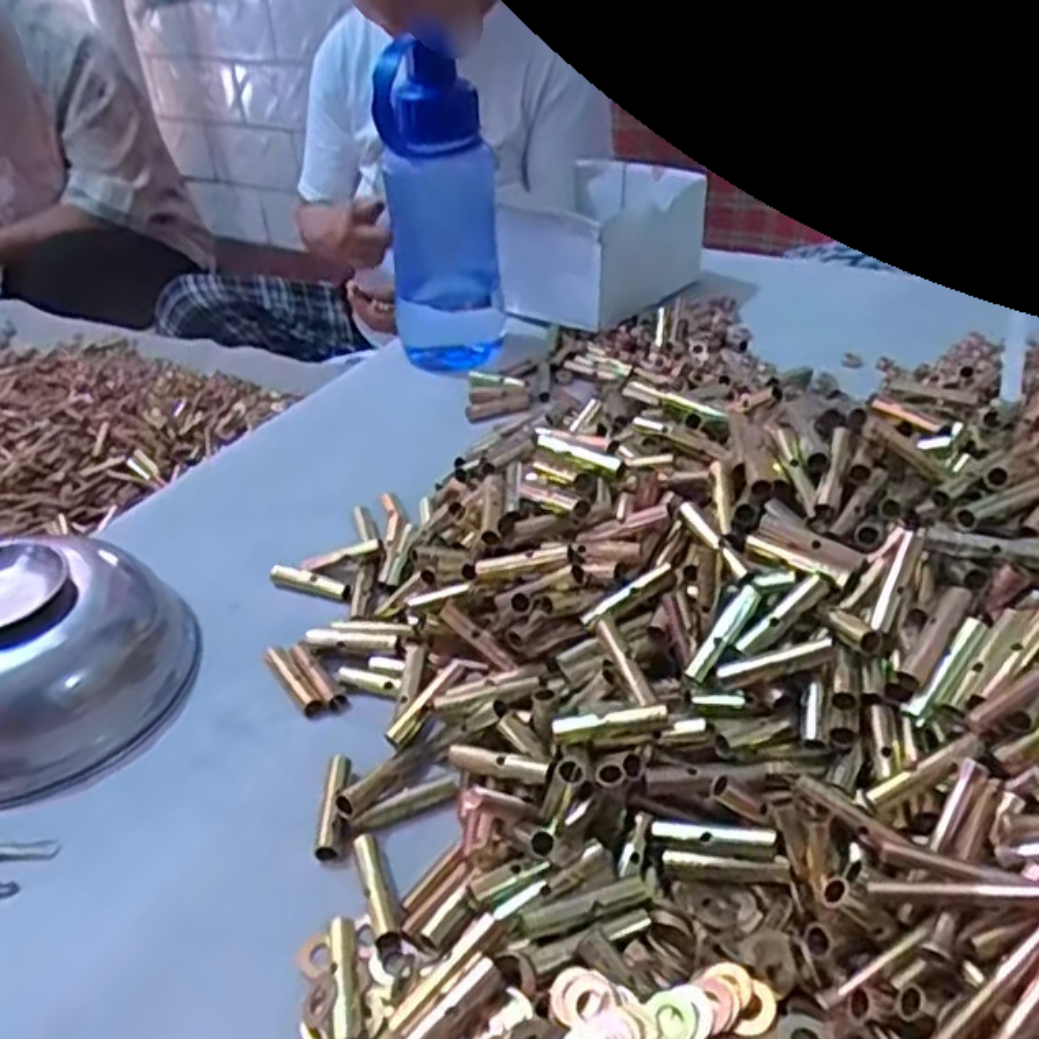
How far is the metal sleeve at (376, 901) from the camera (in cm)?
33.4
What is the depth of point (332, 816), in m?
0.359
